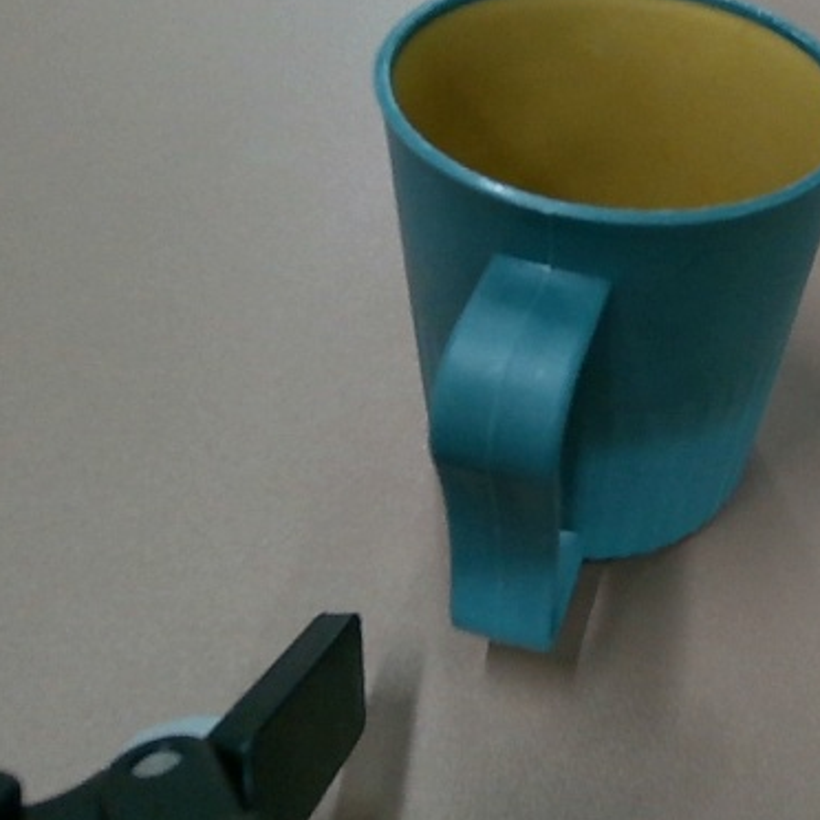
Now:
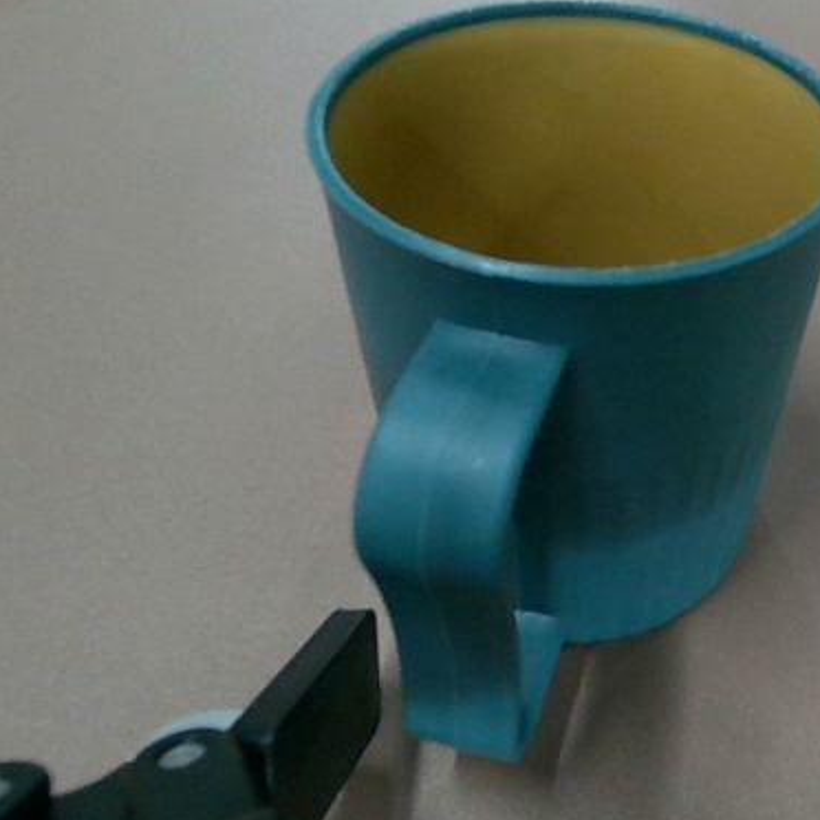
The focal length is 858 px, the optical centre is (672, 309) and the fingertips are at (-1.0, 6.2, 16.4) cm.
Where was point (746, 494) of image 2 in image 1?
[747, 432]
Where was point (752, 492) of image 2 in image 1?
[752, 430]
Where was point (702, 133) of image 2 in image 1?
[717, 97]
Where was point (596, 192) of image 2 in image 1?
[615, 153]
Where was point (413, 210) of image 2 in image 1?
[466, 156]
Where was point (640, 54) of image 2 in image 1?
[662, 23]
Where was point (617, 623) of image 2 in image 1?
[630, 541]
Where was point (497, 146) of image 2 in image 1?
[527, 106]
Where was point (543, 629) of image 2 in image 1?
[567, 541]
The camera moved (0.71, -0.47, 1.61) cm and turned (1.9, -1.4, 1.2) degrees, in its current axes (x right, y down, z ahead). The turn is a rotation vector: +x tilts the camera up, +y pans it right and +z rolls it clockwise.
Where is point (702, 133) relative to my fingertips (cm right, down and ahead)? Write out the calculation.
In image 1: (717, 97)
Lens distortion: small
With the camera's turn undone = (717, 97) rotated by (-1.9, 1.4, -1.2) degrees = (734, 126)
Disparity in x = 734 - 702 = 32 px
Pixels from centre = 734 - 672 = 62 px
Depth = (focal length * move right - pixels from centre * move ahead) / disparity = (858 * 0.71 - 62 * 1.61) / 32 = (609.18 - 99.82) / 32 = 509.36 / 32 = 15.9 cm
Right of the camera = (x - centre x) * depth / focal length = (702 - 672) * 15.9 / 858 = 0.6 cm
Down from the camera = (y - centre y) * depth / focal length = (133 - 309) * 15.9 / 858 = -3.3 cm
From the fingertips = (right, down, depth) - fingertips = (0.6, -3.3, 15.9) - (-1.0, 6.2, 16.4) = (1.6, -9.5, -0.5) cm
Between the fingers? no
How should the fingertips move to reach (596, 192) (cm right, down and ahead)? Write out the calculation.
In image 1: (615, 153)
Lens distortion: small
With the camera's turn undone = (615, 153) rotated by (-1.9, 1.4, -1.2) degrees = (633, 183)
Disparity in x = 633 - 596 = 37 px
Pixels from centre = 633 - 672 = -39 px
Depth = (focal length * move right - pixels from centre * move ahead) / disparity = (858 * 0.71 - (-39) * 1.61) / 37 = (609.18 - (-62.79)) / 37 = 671.97 / 37 = 18.2 cm
Right of the camera = (x - centre x) * depth / focal length = (596 - 672) * 18.2 / 858 = -1.6 cm
Down from the camera = (y - centre y) * depth / focal length = (192 - 309) * 18.2 / 858 = -2.5 cm
From the fingertips = (right, down, depth) - fingertips = (-1.6, -2.5, 18.2) - (-1.0, 6.2, 16.4) = (-0.6, -8.7, 1.8) cm
Between the fingers? no
